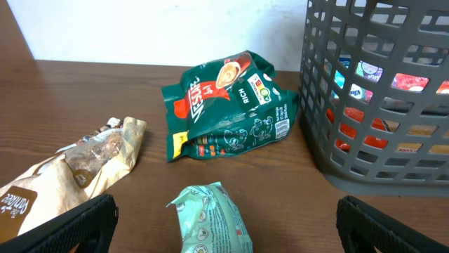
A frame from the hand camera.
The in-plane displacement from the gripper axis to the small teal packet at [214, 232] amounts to 1.0 cm left and 10.1 cm down.
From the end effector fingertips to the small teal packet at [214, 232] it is 12.2 cm.
